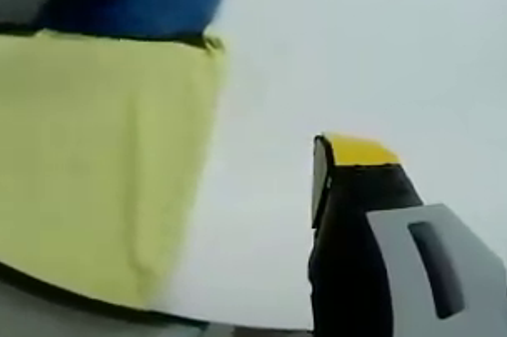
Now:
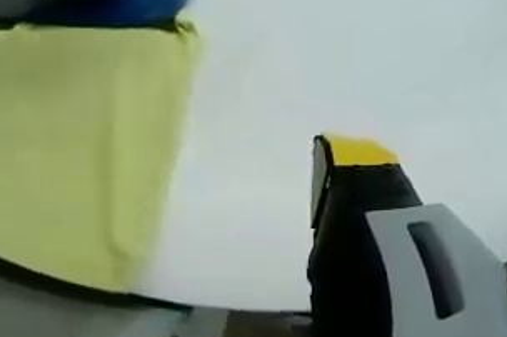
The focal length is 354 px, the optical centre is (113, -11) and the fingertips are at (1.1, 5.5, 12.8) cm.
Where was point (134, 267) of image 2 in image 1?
[158, 284]
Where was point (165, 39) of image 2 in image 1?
[192, 53]
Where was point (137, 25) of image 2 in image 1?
[162, 38]
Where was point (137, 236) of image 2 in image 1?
[162, 251]
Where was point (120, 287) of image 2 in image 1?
[143, 304]
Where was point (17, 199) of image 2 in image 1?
[37, 211]
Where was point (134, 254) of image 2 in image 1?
[158, 270]
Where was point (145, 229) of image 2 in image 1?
[170, 245]
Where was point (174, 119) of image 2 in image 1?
[199, 133]
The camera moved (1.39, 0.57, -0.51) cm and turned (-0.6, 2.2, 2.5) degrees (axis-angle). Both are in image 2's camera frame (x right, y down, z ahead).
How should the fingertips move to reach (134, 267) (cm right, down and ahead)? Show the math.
Match in image 1: (158, 284)
Lens distortion: too large to triangulate
Depth ≈ 15.3 cm
Right of the camera ≈ 1.2 cm
Down from the camera ≈ 15.7 cm
Offset = (right, down, depth) - fingertips = (1.2, 15.7, 15.3) - (1.1, 5.5, 12.8) = (0.1, 10.2, 2.5) cm
Between the fingers? no
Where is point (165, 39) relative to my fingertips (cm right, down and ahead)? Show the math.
Match in image 1: (192, 53)
Lens distortion: too large to triangulate
Depth ≈ 32.5 cm
Right of the camera ≈ 4.9 cm
Down from the camera ≈ 4.7 cm
Offset = (right, down, depth) - fingertips = (4.9, 4.7, 32.5) - (1.1, 5.5, 12.8) = (3.8, -0.8, 19.7) cm
Between the fingers? no
